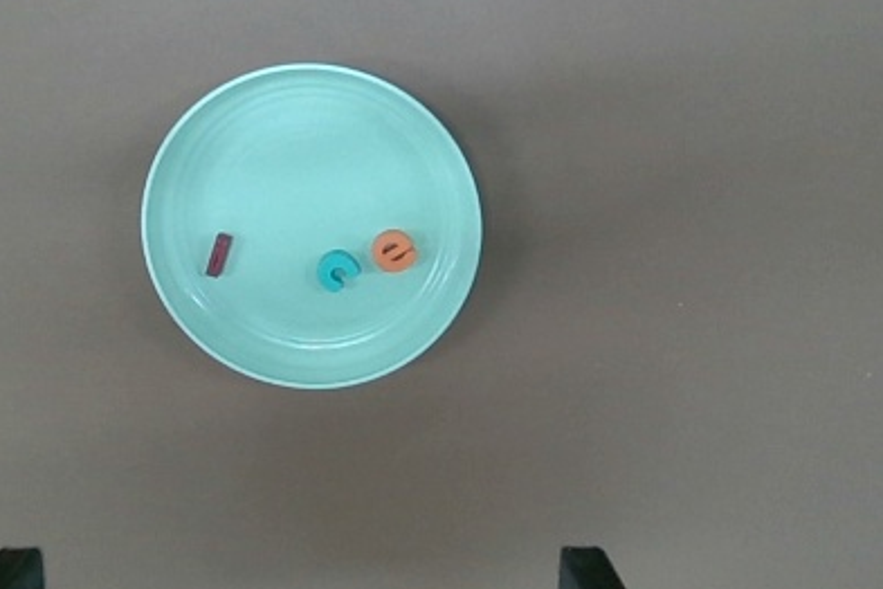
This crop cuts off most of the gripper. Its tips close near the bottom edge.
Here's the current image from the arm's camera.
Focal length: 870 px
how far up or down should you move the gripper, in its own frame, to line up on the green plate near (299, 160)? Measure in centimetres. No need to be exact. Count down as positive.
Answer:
-8
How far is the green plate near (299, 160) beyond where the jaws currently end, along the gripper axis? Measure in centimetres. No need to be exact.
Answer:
36
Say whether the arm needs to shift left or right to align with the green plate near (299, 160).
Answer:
left
